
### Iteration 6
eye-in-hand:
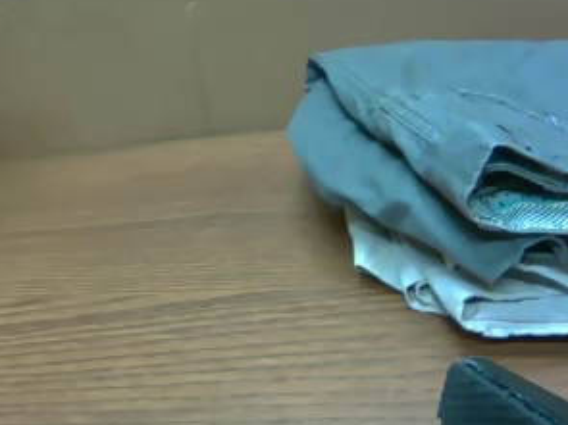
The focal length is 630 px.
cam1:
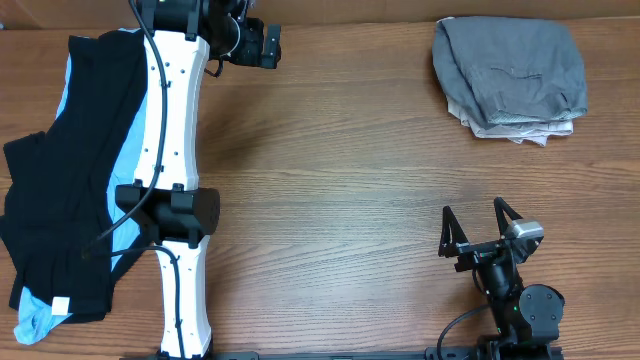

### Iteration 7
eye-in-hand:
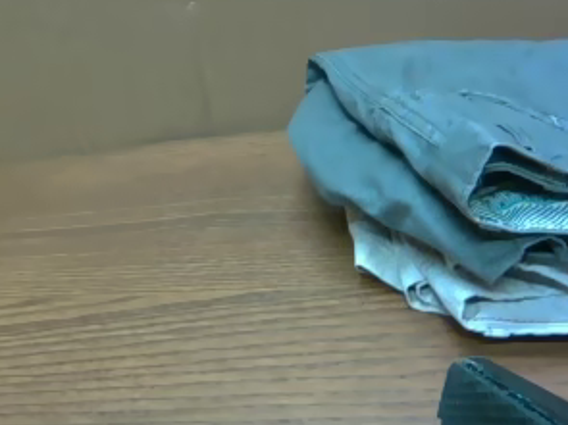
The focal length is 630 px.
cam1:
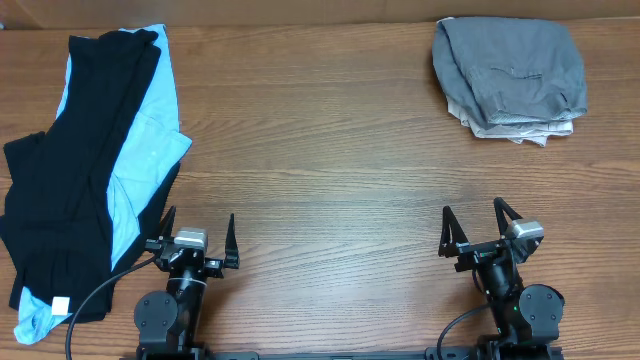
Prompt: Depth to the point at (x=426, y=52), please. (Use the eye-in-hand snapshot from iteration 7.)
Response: 18.5 in

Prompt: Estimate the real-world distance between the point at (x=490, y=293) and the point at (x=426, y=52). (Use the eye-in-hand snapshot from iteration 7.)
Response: 7.7 in

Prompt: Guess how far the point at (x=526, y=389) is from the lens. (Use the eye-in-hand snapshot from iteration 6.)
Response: 3.5 in

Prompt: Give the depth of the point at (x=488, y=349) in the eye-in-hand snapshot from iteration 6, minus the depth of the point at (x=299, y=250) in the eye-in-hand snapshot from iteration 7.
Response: -3.6 in

